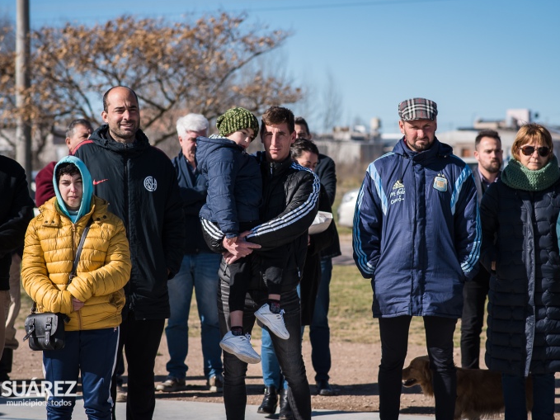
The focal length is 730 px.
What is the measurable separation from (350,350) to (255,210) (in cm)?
427

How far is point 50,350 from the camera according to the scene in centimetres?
394

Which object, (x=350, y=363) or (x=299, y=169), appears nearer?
(x=299, y=169)

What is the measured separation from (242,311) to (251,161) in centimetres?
90

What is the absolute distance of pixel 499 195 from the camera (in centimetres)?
495

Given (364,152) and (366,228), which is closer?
(366,228)

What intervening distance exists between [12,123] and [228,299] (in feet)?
38.7

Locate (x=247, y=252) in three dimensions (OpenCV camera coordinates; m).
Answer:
(-0.19, 0.25, 4.30)

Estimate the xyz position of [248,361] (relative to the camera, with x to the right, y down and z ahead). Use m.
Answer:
(-0.18, 0.89, 4.31)

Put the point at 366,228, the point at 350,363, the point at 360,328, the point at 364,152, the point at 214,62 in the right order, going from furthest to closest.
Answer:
the point at 364,152, the point at 214,62, the point at 360,328, the point at 350,363, the point at 366,228

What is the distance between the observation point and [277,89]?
45.9ft

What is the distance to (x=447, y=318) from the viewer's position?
4.49 meters

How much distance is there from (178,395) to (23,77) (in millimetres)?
7716

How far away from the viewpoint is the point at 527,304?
4788 mm

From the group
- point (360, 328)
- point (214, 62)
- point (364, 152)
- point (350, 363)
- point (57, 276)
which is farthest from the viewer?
point (364, 152)

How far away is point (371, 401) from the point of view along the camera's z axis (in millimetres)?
6133

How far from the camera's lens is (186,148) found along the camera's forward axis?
20.9 ft

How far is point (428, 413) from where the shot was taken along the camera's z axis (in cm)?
569

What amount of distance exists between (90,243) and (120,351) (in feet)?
2.77

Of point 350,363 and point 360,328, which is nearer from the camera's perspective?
point 350,363

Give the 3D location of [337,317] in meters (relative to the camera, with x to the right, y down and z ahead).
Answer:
(0.81, 1.50, 10.28)

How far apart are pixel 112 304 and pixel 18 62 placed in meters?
9.27

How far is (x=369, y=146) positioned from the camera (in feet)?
188
